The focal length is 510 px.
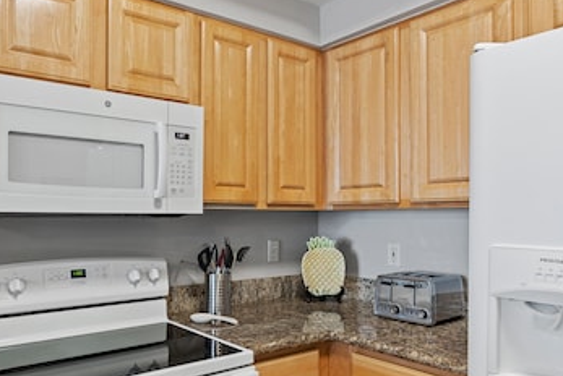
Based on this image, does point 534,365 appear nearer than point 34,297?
Yes

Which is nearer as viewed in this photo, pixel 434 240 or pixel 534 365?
pixel 534 365

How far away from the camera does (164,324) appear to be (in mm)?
1909

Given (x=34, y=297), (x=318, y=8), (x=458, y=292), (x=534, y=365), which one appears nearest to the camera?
(x=534, y=365)

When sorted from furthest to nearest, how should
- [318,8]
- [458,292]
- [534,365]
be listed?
[318,8]
[458,292]
[534,365]

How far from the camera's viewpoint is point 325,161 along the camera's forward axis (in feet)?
8.00

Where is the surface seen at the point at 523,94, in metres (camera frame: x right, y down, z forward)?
(0.57, -0.22, 1.32)

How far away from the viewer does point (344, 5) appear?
243 cm

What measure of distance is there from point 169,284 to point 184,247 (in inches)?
7.3

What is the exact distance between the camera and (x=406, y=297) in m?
2.05

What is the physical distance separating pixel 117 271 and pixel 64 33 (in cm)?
86

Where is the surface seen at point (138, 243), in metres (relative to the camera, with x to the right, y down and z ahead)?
(-0.61, 0.24, 2.09)

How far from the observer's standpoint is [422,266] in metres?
2.40

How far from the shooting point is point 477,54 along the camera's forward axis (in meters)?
1.41

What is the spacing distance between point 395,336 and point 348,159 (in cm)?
84

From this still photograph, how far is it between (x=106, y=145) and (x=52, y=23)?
1.38ft

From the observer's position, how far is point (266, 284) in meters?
2.51

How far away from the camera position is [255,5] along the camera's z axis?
7.42 feet

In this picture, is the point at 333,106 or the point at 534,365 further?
the point at 333,106

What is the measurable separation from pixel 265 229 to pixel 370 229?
523 millimetres

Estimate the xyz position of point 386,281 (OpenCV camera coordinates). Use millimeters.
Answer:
(418, 383, 2116)

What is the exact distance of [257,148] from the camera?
217 cm

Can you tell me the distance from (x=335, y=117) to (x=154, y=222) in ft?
3.14
